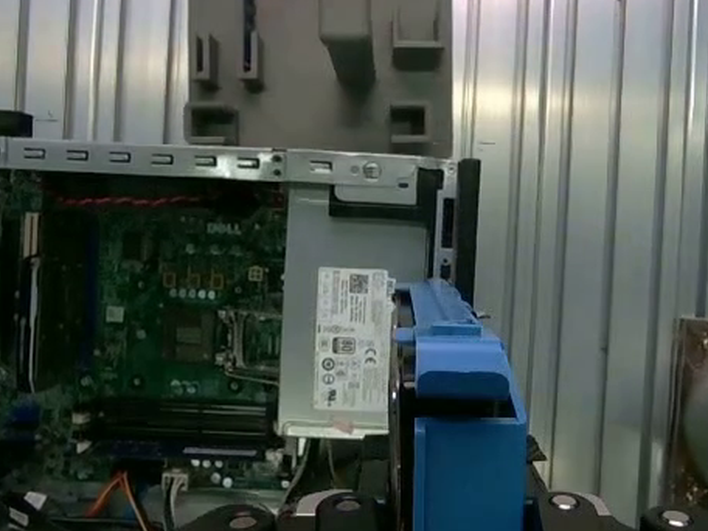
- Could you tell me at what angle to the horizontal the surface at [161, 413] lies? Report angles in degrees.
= 18
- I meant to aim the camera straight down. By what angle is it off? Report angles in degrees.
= 5
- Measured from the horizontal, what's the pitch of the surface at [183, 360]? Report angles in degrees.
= 5
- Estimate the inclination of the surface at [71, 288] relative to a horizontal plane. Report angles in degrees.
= 89
